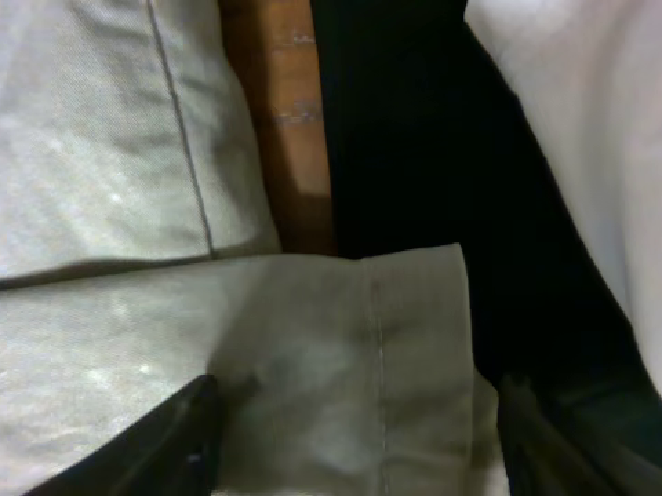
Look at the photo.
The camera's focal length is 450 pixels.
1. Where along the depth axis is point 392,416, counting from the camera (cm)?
Close to 9.6 centimeters.
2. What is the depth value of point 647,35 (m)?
I'd say 0.071 meters.
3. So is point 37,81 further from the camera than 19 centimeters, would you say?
no
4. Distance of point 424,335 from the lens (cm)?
9.7 centimeters, roughly.
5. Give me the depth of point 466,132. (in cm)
10.1 centimeters or so.
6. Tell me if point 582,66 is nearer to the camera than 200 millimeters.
yes
